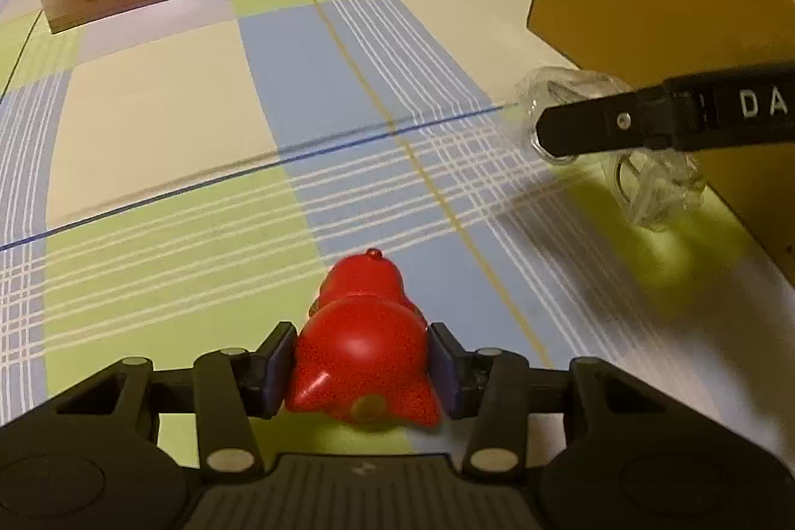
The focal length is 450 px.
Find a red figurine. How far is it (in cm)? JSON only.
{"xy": [363, 351], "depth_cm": 12.4}
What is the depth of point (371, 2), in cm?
36.0
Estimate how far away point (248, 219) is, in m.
0.222
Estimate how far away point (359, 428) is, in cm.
16.4
